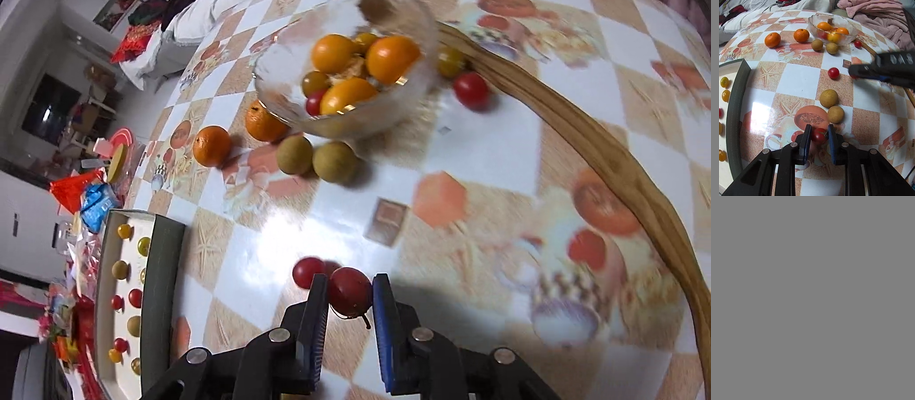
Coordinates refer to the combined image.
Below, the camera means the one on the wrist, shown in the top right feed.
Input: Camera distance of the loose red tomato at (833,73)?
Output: 15.0cm
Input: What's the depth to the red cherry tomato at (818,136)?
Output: 10.5cm
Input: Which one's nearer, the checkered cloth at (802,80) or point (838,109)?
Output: point (838,109)
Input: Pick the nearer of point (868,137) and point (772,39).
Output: point (868,137)
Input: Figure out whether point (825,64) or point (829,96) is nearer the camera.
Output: point (829,96)
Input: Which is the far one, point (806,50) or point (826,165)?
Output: point (806,50)
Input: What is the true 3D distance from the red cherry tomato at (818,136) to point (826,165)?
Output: 5.7cm
